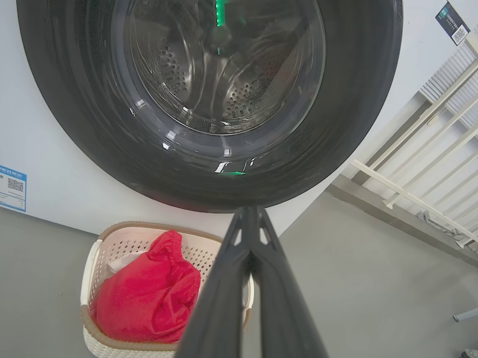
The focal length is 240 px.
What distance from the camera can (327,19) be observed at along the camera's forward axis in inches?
12.93

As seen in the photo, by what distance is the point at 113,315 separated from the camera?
0.398 metres

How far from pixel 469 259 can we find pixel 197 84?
2.711 meters

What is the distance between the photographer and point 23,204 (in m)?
0.485

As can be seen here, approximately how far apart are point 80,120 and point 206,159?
20.5cm

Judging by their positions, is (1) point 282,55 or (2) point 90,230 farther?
(2) point 90,230

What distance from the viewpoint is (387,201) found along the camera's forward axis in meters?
1.681

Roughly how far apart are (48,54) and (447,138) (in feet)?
6.262

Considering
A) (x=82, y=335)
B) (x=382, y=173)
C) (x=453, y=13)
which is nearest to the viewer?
(x=453, y=13)

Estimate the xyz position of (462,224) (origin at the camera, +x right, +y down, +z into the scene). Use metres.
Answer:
(1.824, 0.369, 1.821)

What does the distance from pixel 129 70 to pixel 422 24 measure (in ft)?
1.381

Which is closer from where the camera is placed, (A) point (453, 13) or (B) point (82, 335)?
(A) point (453, 13)

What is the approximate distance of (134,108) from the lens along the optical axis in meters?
0.403

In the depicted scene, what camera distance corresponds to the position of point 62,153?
0.429 metres

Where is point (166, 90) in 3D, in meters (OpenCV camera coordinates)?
(-0.118, -0.144, 0.404)

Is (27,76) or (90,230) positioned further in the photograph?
(90,230)

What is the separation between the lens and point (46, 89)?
13.47 inches

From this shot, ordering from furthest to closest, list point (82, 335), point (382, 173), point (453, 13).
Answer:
1. point (382, 173)
2. point (82, 335)
3. point (453, 13)

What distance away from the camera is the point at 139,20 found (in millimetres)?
345

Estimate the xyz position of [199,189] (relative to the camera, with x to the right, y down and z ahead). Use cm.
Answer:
(-7.4, 2.1, 45.6)

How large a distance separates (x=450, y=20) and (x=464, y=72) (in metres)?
1.350

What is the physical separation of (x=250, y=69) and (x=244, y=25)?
6.3 centimetres

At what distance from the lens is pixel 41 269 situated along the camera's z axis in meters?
0.443
